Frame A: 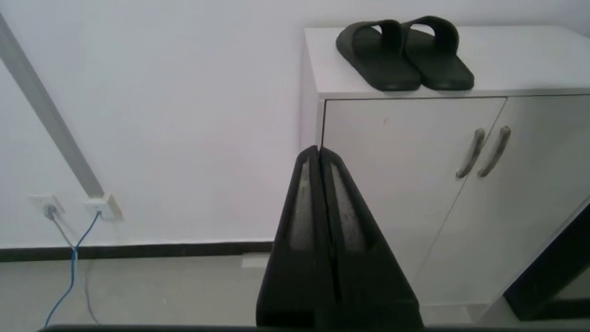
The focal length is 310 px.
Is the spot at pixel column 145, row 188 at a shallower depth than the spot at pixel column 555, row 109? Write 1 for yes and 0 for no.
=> 0
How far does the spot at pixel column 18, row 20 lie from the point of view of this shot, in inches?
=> 23.4
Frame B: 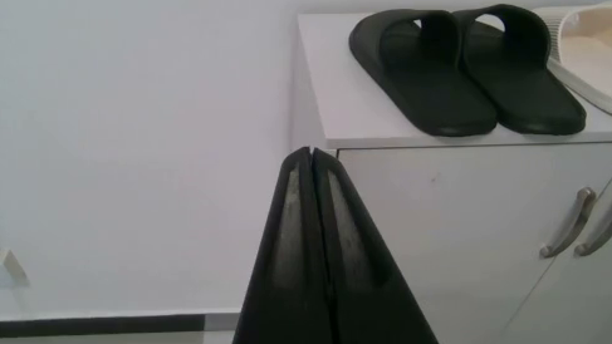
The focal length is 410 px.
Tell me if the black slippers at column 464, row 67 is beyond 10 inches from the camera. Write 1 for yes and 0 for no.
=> 1
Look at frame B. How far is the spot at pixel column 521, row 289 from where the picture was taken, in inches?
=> 20.4
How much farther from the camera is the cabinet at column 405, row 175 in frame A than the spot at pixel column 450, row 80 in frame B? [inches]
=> 4.9
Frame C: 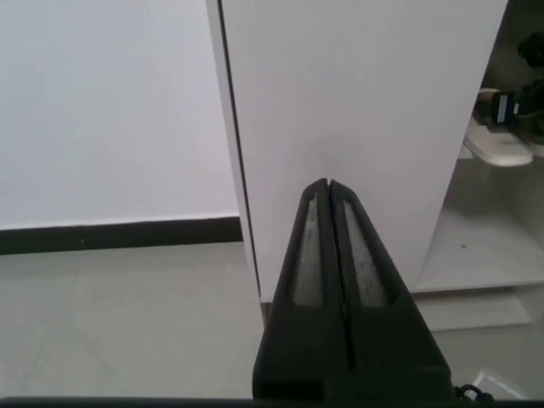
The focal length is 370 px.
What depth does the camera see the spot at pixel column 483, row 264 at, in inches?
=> 24.3
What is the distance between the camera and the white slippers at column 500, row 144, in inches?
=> 18.9
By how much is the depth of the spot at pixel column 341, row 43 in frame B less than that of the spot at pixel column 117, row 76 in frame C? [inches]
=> 6.6
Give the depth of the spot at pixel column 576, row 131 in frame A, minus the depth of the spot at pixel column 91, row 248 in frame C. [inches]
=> -14.7
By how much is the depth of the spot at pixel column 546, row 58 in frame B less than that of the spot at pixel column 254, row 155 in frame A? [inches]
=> 16.1
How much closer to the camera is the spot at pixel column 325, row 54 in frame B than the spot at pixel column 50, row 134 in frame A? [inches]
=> 10.7
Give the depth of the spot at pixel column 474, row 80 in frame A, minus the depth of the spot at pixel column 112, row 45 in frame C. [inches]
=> -7.3
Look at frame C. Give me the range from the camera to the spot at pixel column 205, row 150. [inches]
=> 28.8
